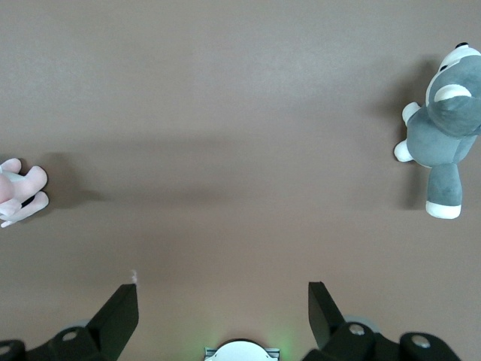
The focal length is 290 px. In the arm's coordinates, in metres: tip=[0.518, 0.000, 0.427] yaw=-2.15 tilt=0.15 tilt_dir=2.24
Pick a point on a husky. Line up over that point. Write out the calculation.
Husky: at (442, 120)
Where the gripper would land: (245, 155)
Offset right in the picture ~ 0.300 m
Offset up in the picture ~ 0.075 m
Picture right, in the arm's axes = (cos(yaw), sin(yaw)) = (cos(-2.15), sin(-2.15)) = (-0.547, -0.837)
Picture up, in the arm's axes = (-sin(yaw), cos(yaw)) = (0.837, -0.547)
Move = offset right * picture right + offset up * picture up = 0.300 * (-0.547, -0.837) + 0.075 * (0.837, -0.547) = (-0.101, -0.292) m
Target = tip + move = (0.518, 0.000) + (-0.101, -0.292) = (0.417, -0.292) m
Length of the move = sqrt((-0.101)**2 + (-0.292)**2) = 0.309 m
Lined up before the move (within 0.02 m)? 0.309 >= 0.02, so no
